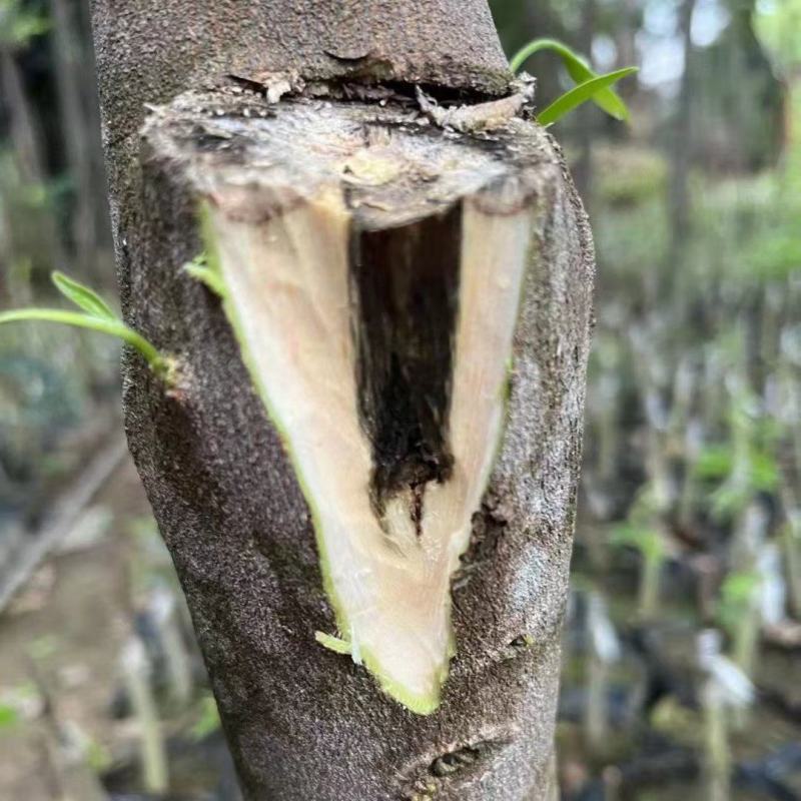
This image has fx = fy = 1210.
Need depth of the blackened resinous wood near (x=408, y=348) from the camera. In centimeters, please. 15.9
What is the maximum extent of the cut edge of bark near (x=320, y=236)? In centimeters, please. 8.2
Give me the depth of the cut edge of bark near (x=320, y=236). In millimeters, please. 156
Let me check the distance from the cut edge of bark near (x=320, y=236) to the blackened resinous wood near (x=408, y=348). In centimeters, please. 1.8
